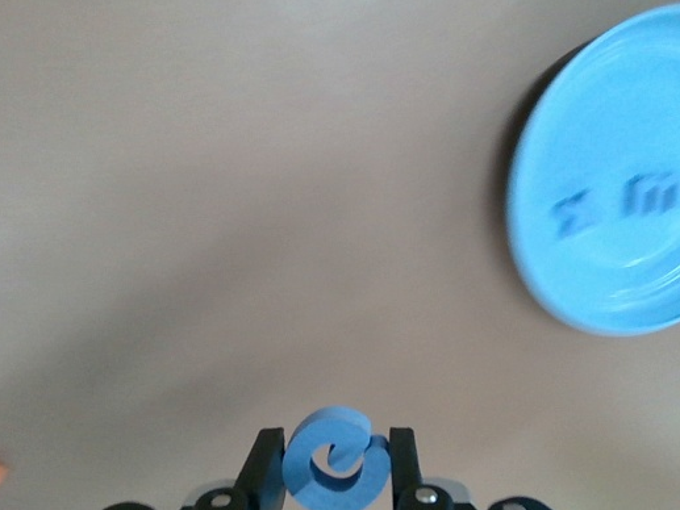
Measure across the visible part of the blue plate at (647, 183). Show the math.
True size ≈ 19.7 cm
Edge pixels: (646, 12), (646, 331)
Size in the image = 331 − 12 = 319 px
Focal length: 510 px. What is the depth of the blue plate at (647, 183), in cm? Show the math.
Distance from the camera = focal length × true size / size in the image = 510 × 19.7 / 319 = 31.5 cm
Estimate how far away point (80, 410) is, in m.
0.303
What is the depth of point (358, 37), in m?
0.270
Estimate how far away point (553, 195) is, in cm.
31.7
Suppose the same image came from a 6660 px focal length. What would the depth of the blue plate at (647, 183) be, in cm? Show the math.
Distance from the camera = focal length × true size / size in the image = 6660 × 19.7 / 319 = 411.3 cm
